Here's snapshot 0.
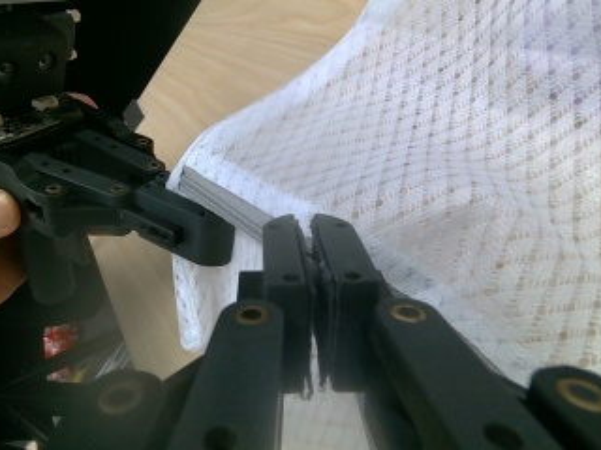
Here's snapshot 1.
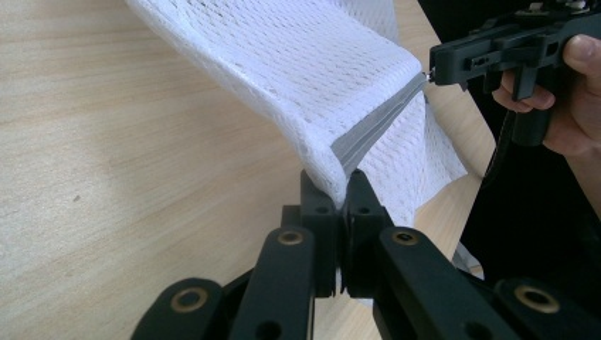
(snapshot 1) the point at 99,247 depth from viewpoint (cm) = 10
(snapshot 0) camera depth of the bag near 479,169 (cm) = 15
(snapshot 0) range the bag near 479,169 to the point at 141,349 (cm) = 22
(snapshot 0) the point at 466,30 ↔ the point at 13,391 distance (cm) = 149
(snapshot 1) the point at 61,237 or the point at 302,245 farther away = point at 61,237
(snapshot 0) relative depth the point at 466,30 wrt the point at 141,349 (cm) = -9
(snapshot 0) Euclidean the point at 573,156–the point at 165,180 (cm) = 13
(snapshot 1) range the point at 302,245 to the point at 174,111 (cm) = 10
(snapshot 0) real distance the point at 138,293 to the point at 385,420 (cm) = 24
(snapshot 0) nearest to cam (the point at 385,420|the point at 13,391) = point at 385,420
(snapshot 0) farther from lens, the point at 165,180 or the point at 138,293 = point at 138,293
